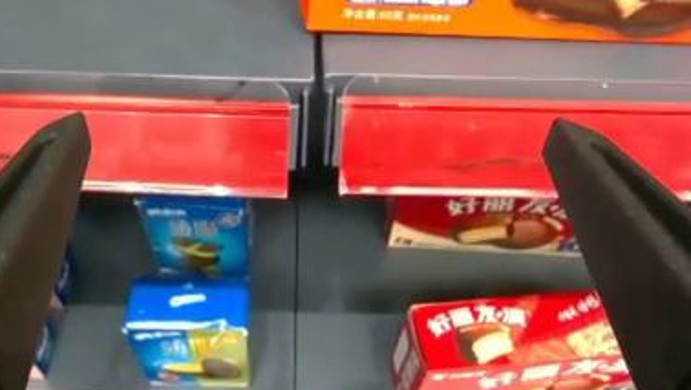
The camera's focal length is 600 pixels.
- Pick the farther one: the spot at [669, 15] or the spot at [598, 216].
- The spot at [669, 15]
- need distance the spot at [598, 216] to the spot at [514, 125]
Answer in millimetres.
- 134 mm
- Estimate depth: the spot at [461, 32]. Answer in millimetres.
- 245 mm
